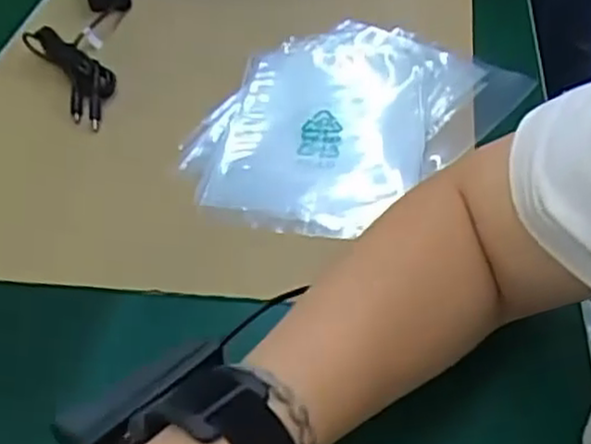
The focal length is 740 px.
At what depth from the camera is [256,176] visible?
1.674 feet

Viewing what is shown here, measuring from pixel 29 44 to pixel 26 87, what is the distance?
63mm

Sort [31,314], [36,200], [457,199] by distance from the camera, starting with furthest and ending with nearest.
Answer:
[36,200] > [31,314] > [457,199]

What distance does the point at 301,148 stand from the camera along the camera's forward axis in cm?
53.3

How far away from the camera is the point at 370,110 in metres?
0.56

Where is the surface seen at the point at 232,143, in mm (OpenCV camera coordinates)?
(-43, -55, 529)

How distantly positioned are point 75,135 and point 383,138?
227 mm

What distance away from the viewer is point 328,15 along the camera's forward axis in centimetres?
87.2

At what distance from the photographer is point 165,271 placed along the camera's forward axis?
0.60m

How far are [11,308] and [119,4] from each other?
1.163 ft

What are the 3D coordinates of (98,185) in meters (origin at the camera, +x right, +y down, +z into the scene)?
(-0.145, -0.026, 0.567)

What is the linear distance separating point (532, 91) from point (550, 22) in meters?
0.41

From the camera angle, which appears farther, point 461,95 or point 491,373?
point 461,95

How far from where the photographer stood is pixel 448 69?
587 millimetres

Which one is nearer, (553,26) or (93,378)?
(93,378)

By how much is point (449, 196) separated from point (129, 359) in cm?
26.0

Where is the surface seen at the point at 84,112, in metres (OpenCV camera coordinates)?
(-0.157, -0.081, 0.576)

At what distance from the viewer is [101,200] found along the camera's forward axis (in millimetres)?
570

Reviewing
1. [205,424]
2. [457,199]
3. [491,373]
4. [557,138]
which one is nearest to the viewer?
[205,424]

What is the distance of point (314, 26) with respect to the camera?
884 mm

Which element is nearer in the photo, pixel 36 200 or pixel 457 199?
pixel 457 199

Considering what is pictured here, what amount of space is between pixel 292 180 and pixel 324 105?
87 mm

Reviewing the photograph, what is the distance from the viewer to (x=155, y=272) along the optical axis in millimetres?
596
